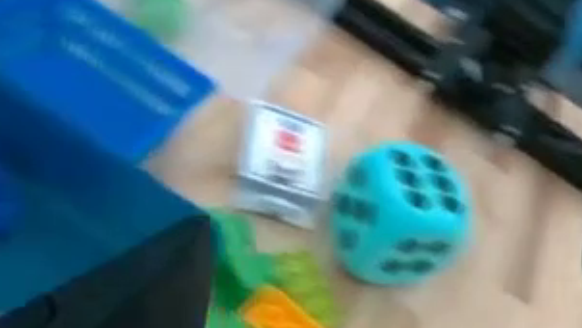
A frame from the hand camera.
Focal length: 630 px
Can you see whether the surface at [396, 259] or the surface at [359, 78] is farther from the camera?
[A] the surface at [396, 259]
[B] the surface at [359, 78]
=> B
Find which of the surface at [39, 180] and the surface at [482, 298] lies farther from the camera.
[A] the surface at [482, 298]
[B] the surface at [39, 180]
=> A
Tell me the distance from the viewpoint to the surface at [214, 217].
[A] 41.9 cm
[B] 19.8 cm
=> A
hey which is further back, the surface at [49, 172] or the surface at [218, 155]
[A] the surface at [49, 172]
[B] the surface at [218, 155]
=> B
